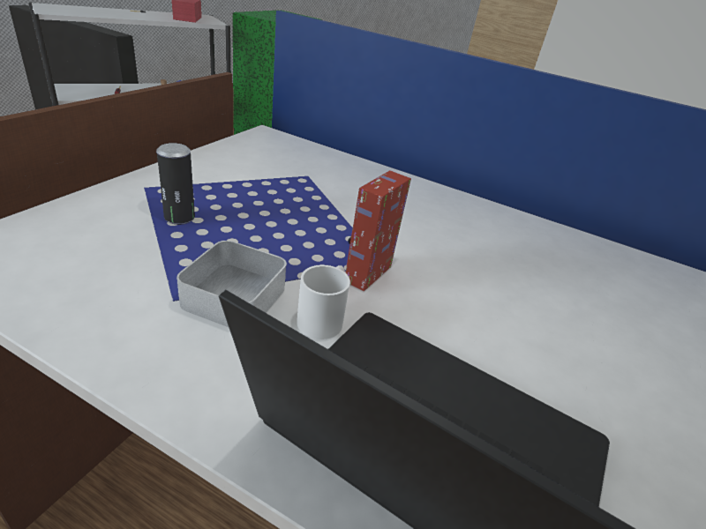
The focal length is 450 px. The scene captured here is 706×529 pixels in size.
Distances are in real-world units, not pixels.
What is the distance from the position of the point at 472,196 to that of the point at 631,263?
36.6 centimetres

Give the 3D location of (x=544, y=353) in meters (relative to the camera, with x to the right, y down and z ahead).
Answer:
(0.284, 0.132, 0.672)

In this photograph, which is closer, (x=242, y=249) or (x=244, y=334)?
(x=244, y=334)

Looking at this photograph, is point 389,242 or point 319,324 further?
point 389,242

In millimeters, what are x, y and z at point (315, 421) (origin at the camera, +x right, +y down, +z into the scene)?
(-34, 141, 408)

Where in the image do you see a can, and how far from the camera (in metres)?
(176, 182), 0.764 metres

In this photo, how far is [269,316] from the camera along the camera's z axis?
0.34m

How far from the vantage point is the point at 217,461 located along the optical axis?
0.47 metres

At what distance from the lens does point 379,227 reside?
67.3cm

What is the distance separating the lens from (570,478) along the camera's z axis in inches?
19.49

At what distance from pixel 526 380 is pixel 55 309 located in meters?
0.64

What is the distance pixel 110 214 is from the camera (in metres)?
0.81

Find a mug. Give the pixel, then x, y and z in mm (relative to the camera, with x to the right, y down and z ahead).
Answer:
(319,307), at (-44, 56, 599)

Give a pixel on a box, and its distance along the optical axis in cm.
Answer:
(376,227), 66.1 cm

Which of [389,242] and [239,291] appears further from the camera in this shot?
[389,242]

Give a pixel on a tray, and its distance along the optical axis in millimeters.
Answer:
(233, 276), 711 millimeters

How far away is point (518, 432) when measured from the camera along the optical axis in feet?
1.75

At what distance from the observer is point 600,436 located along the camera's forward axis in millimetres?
546

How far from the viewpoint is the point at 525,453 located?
1.682ft

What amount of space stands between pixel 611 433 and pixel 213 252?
0.60m

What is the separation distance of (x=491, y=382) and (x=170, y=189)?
1.938ft
